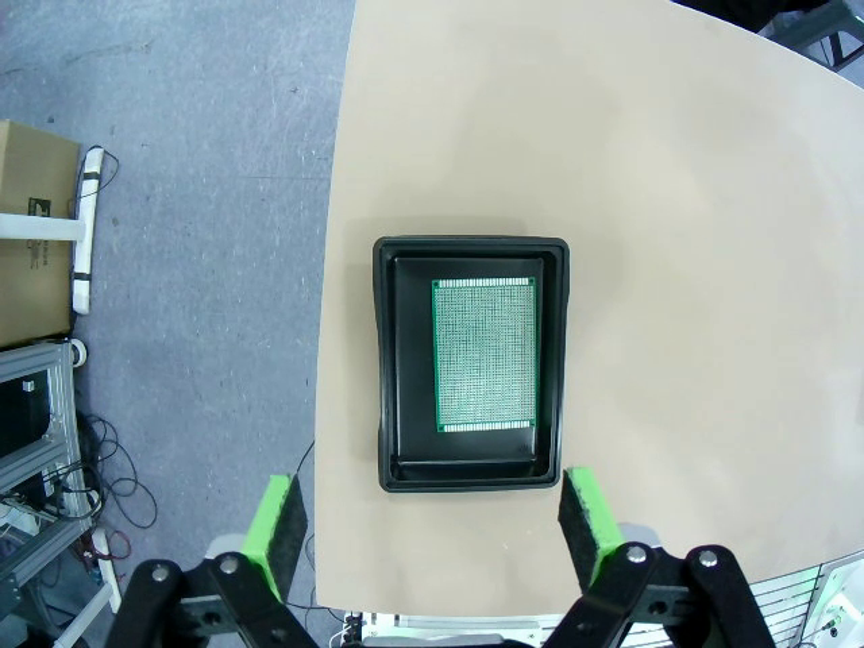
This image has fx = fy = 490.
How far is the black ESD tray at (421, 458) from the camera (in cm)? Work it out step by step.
True size ≈ 18.8 cm
Edge pixels: (470, 236), (470, 490)
Apparent size = 490 − 236 = 254 px
Distance = focal length × true size ÷ apparent size = 490 × 18.8 ÷ 254 = 36.3 cm
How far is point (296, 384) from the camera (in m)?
1.255
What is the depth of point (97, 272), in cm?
119.1
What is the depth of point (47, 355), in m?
1.031
